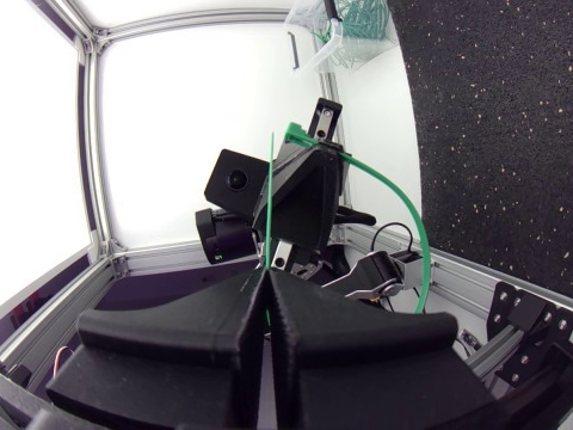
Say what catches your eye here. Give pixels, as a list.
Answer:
- transparent bin [320,35]

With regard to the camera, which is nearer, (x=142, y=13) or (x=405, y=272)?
(x=405, y=272)

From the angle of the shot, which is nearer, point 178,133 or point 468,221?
point 468,221

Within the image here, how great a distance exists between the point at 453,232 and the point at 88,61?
3.455ft

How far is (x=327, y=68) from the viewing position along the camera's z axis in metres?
0.63

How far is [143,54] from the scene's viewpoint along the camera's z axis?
25.47 inches

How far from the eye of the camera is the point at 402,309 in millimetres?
636

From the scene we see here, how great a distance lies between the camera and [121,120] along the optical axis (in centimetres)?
66.5

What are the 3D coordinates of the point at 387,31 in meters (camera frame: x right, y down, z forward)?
(0.229, -0.396, 0.466)

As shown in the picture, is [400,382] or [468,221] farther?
[468,221]

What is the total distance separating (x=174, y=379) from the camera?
0.121ft

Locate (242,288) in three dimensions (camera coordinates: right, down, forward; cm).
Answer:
(-1.3, 2.2, 8.0)

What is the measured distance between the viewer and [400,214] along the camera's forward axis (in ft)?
1.98

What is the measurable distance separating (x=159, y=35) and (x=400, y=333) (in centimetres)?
94.0

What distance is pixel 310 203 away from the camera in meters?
0.15

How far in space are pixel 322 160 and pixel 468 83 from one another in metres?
0.40

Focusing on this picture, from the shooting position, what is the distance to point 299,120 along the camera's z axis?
2.663 ft

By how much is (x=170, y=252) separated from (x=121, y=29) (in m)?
0.73
